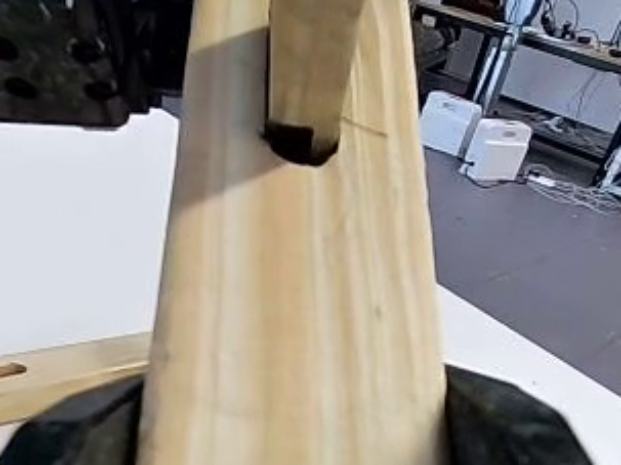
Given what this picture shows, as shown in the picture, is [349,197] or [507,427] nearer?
[507,427]

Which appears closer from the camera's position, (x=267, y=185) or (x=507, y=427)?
(x=507, y=427)

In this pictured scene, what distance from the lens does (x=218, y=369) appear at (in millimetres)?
82

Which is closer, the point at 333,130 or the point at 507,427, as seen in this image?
the point at 507,427

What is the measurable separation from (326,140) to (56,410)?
5.5 cm

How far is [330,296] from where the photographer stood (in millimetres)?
89

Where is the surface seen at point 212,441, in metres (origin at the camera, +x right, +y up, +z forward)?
(-0.013, -0.027, 0.077)

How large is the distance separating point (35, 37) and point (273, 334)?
0.09 m

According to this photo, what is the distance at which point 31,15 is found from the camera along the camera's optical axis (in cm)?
13.2

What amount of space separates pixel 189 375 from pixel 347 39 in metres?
0.05

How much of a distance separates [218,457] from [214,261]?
0.03 meters

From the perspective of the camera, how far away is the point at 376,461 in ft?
0.25

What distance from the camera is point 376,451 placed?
0.08m

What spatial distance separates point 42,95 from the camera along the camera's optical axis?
0.15m

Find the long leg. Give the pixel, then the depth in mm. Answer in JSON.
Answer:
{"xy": [292, 453], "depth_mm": 77}

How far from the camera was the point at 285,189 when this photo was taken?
97 mm

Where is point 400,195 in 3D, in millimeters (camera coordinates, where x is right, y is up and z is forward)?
(14, 6, 100)

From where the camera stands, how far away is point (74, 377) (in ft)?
1.04
